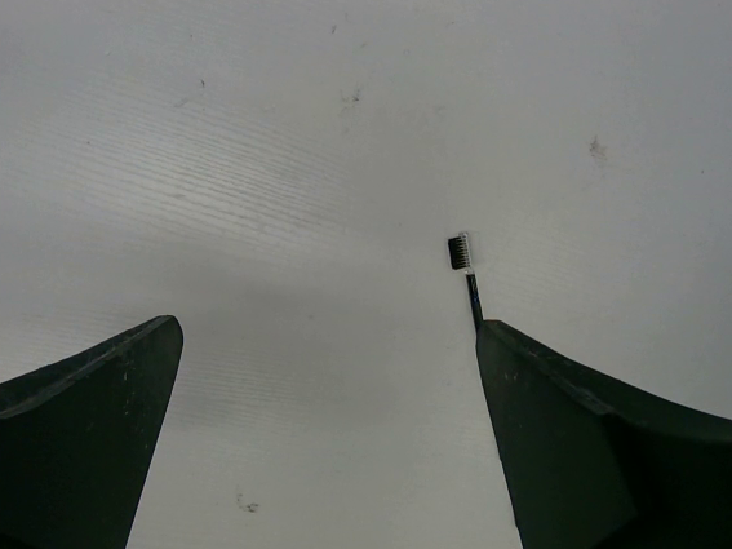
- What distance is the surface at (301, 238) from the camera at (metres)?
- It's about 0.317 m away.
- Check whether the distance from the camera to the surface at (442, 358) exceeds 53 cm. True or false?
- false
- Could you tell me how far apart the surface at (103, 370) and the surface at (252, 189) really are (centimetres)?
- About 21.5 cm, straight-line.
